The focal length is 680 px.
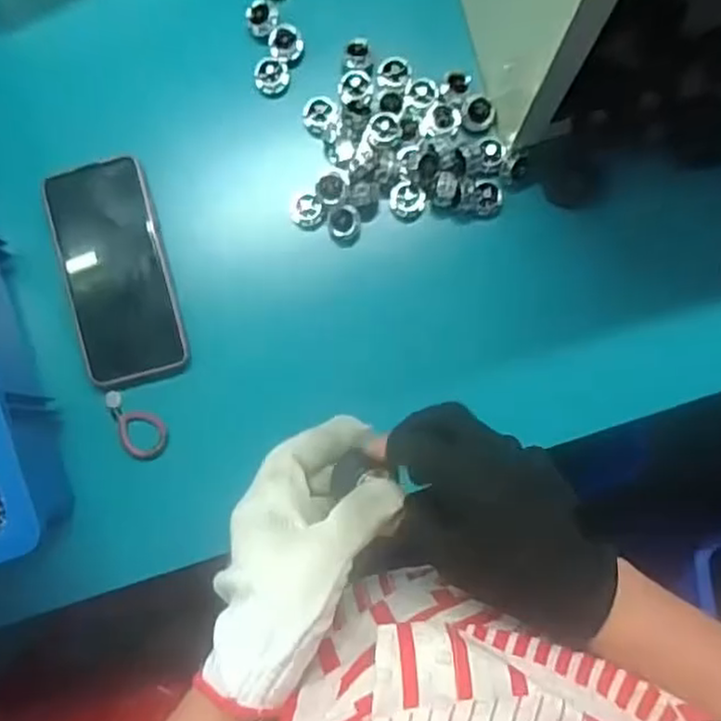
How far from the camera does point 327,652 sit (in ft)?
1.182

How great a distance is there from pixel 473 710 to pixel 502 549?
0.074m

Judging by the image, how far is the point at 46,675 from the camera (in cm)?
100.2

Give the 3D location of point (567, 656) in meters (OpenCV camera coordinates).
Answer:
(0.102, 0.146, 0.329)

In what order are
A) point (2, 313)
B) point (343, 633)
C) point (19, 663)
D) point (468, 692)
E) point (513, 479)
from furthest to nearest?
point (19, 663) > point (2, 313) > point (343, 633) > point (513, 479) > point (468, 692)

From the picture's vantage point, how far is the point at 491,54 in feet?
1.855

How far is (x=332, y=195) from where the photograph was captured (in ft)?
1.739

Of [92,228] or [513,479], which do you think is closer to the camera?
[513,479]

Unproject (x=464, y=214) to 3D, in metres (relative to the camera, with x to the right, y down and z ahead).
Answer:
(0.080, -0.111, 0.545)

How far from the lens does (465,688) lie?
303mm

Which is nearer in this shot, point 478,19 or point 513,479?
point 513,479

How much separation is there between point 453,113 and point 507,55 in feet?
0.207

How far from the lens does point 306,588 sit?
0.323 m

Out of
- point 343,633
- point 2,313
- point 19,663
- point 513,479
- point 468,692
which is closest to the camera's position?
point 468,692

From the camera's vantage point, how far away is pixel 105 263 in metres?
0.532

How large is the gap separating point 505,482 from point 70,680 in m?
0.983

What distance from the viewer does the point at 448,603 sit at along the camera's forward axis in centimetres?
37.2

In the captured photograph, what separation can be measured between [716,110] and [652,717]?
0.436m

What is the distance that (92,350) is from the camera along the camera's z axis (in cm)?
52.7

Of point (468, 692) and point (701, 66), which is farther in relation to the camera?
point (701, 66)

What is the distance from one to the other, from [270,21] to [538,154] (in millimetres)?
235

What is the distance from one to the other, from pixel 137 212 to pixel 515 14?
1.069 feet

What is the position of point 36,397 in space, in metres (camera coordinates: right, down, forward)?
(-0.252, 0.029, 0.523)
